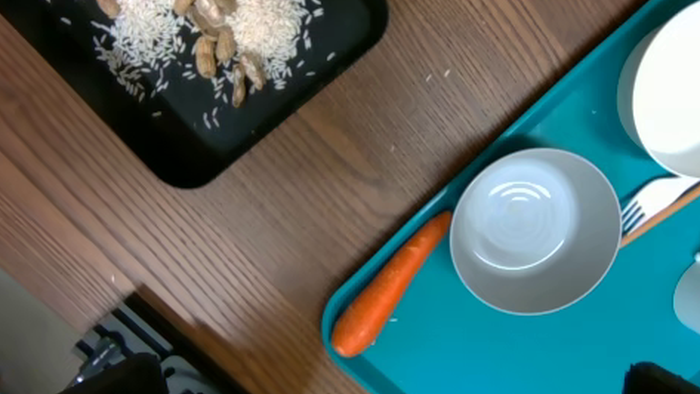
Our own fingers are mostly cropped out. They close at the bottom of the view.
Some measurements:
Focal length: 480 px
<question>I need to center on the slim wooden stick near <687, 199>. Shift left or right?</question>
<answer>Should be right.</answer>
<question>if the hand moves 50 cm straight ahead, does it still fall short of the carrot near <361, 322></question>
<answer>No</answer>
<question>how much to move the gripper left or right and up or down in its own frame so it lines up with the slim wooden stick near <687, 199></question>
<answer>Move the gripper 22.9 cm to the right and 8.5 cm down.</answer>
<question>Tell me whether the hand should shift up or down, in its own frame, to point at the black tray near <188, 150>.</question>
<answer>In the gripper's own frame, the vertical direction toward the black tray near <188, 150> is down.</answer>
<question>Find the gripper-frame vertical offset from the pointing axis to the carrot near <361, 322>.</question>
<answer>The gripper's vertical error to the carrot near <361, 322>, expressed in its own frame, is 16.1 cm down.</answer>
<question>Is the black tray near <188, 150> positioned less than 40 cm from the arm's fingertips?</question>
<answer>Yes</answer>
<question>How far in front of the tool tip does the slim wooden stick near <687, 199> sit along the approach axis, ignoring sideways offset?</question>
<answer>That'd be 27.0 cm.</answer>
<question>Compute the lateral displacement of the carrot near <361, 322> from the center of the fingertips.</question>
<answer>About 2.5 cm to the left.</answer>
